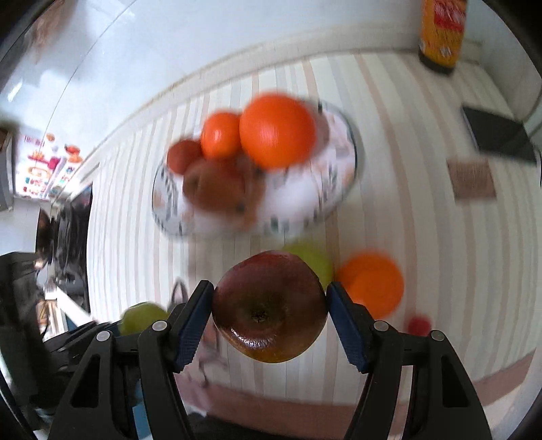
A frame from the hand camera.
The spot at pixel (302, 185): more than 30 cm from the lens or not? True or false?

False.

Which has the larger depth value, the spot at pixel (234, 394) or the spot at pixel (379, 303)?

The spot at pixel (234, 394).

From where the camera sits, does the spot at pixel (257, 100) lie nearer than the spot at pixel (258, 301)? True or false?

False.

